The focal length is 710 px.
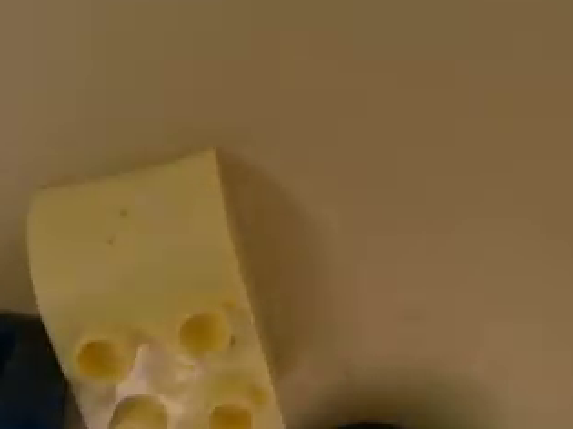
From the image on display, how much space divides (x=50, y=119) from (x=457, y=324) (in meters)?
0.089

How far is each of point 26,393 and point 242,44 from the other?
0.232 ft

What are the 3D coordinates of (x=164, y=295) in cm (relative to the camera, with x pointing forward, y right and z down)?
(12.0, -2.0, 1.4)

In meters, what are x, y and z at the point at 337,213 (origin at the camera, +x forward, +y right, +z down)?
(0.139, 0.010, 0.000)

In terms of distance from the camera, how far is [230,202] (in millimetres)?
137

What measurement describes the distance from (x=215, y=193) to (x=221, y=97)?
0.065ft

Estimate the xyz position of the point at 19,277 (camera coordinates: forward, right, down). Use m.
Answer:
(0.139, -0.050, 0.012)

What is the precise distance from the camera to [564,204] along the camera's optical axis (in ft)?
0.462

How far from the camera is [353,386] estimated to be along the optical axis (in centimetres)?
14.9

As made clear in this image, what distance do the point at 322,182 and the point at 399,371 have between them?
45 mm

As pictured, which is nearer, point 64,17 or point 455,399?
point 64,17

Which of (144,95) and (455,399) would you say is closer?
(144,95)

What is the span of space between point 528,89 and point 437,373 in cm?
6.2

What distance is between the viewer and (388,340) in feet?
0.482

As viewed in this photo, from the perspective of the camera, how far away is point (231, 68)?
131 millimetres

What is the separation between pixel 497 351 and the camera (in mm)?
149

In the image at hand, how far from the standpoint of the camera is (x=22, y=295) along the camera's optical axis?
0.140m

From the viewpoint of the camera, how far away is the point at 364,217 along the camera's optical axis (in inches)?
5.49

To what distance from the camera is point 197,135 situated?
5.27 inches

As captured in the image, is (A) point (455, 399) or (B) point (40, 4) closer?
(B) point (40, 4)
